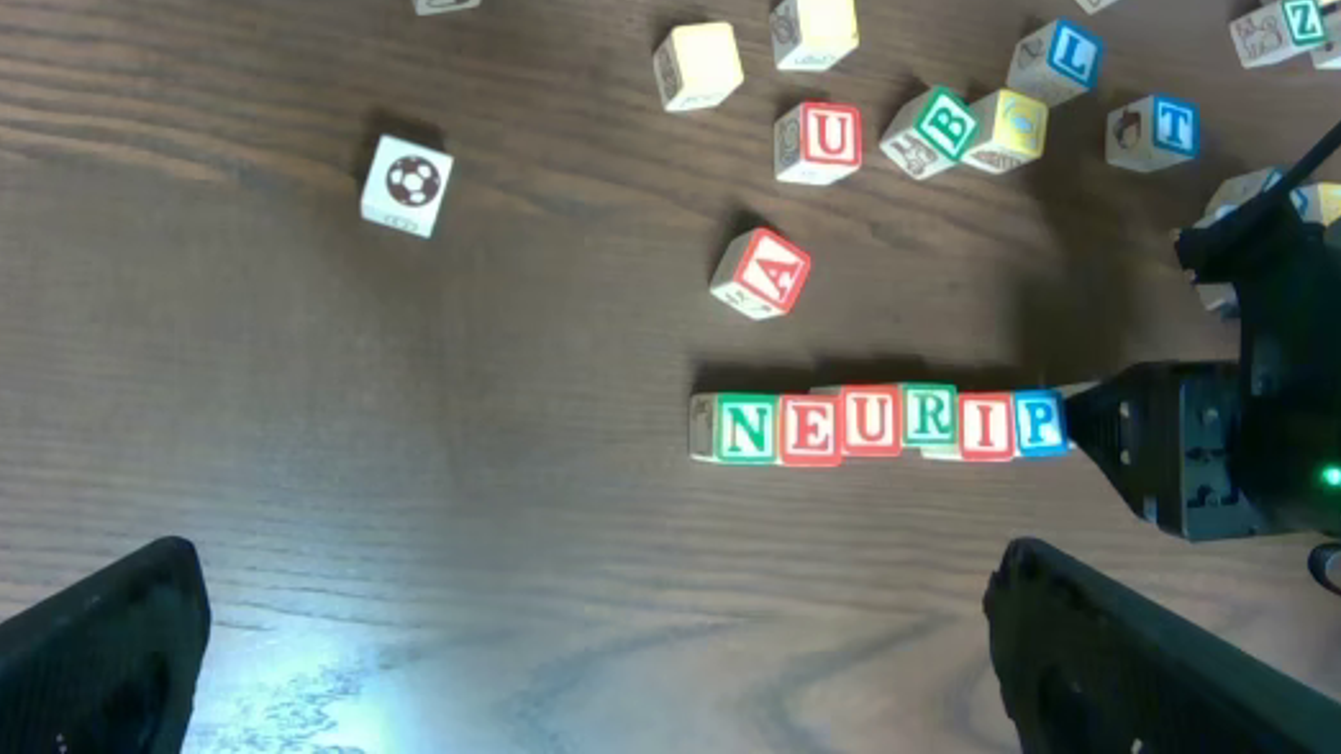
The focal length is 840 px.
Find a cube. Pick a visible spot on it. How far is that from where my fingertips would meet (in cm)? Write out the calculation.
Where the fingertips would meet: at (582, 588), depth ≈ 9.5 cm
Cube: at (760, 273), depth ≈ 36.8 cm
Ahead = object depth - fingertip depth = 36.8 - 9.5 = 27.3 cm
Right of the fingertips ≈ 7.6 cm
Down from the fingertips ≈ -4.3 cm
Distance = √(ahead² + right² + down²) = √(27.3² + 7.6² + (-4.3)²) = 28.7 cm
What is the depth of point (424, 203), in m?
0.337
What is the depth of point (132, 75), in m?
0.343
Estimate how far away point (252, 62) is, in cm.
35.6
